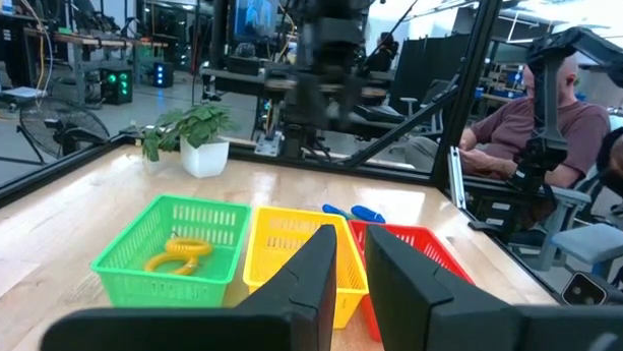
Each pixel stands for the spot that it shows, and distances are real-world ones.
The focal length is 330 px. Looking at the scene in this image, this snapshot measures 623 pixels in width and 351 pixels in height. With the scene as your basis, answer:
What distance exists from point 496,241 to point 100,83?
3.97 m

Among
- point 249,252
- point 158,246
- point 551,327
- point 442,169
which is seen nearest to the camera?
point 551,327

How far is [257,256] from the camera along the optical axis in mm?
384

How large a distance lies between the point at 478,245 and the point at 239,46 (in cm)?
96.8

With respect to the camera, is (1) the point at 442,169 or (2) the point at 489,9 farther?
(1) the point at 442,169

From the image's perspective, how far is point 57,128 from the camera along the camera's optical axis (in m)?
2.12

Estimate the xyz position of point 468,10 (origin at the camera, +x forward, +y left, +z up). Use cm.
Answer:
(327.4, -157.5, 165.6)

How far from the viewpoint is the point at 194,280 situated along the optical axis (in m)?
0.27

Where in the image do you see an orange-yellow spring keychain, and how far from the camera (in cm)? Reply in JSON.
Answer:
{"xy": [182, 250], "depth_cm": 36.2}

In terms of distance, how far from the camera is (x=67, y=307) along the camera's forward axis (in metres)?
0.29

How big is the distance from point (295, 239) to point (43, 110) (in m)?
2.89

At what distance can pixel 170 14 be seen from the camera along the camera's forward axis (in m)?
3.63

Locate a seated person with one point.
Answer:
(526, 125)

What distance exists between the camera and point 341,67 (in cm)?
43.0

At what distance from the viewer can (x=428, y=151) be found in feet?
4.55

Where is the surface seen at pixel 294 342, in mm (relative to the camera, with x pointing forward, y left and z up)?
(36, 2, -18)

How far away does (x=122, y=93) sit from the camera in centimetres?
350.1

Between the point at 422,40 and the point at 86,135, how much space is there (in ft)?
11.76

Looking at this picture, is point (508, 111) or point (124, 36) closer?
point (508, 111)
